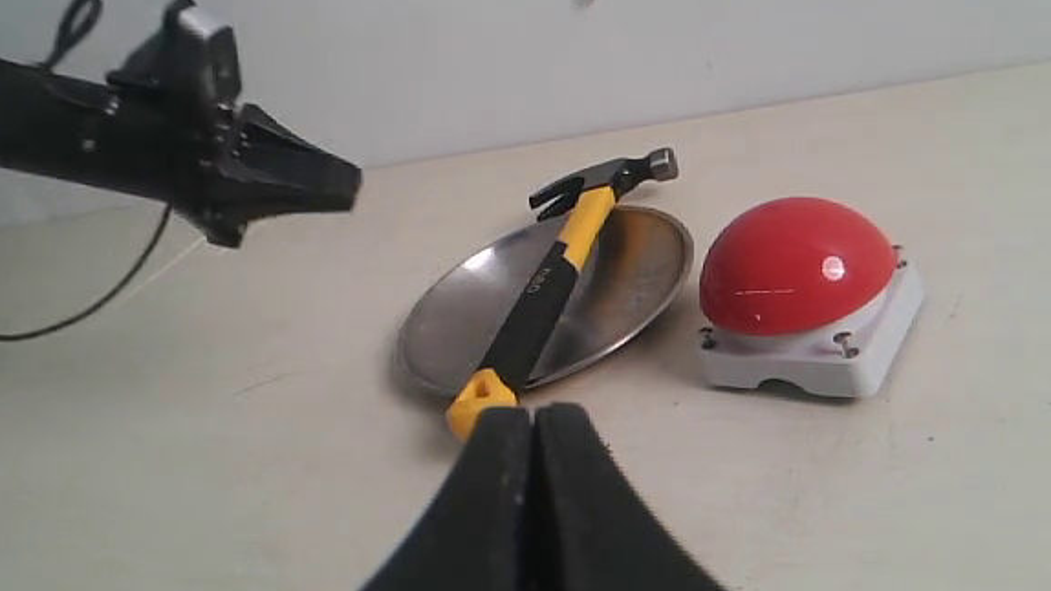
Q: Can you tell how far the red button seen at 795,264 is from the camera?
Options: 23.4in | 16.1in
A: 16.1in
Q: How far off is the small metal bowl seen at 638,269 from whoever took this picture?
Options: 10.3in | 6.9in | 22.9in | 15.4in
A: 22.9in
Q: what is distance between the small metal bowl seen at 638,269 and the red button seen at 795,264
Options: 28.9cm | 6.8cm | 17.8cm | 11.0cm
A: 17.8cm
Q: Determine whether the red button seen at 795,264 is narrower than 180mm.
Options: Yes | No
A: Yes
